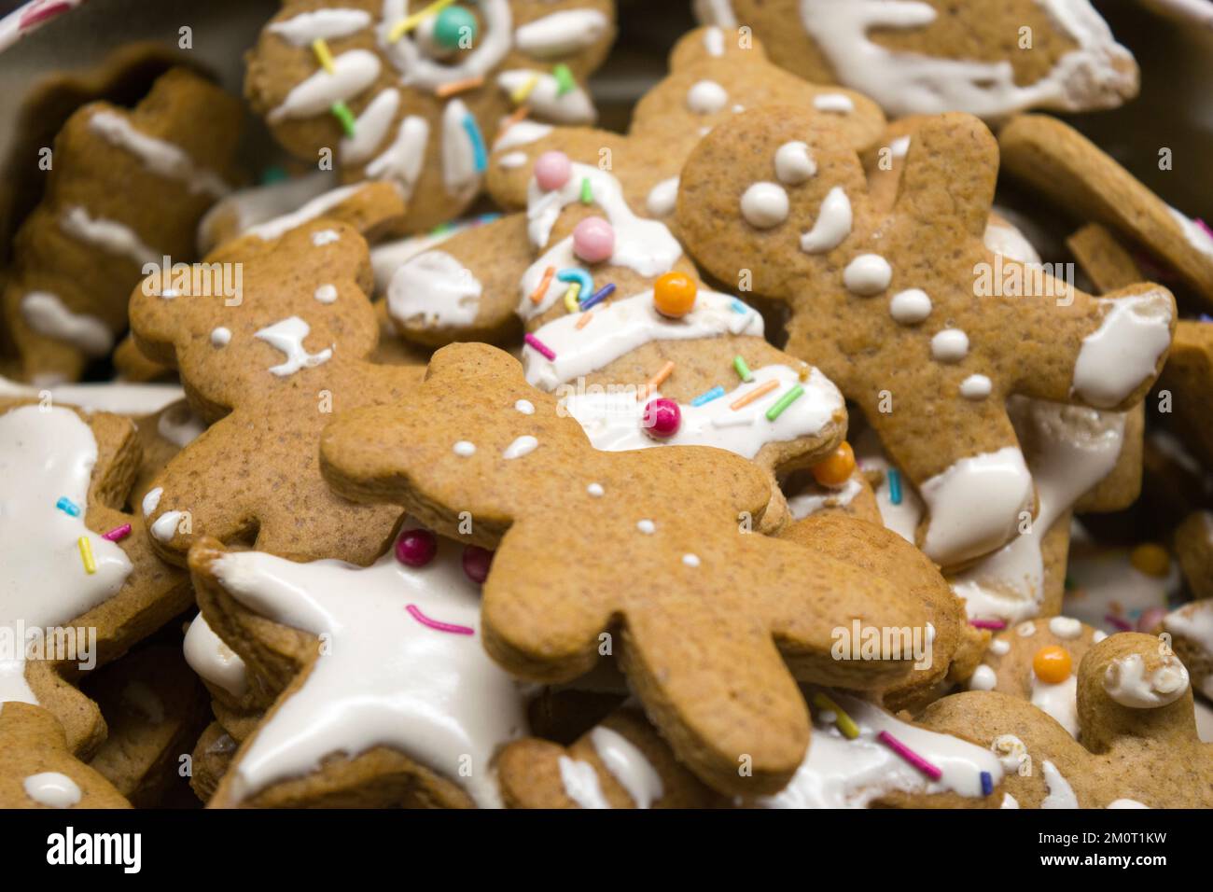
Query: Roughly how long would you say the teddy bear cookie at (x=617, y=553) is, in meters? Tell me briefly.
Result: 0.070 m.
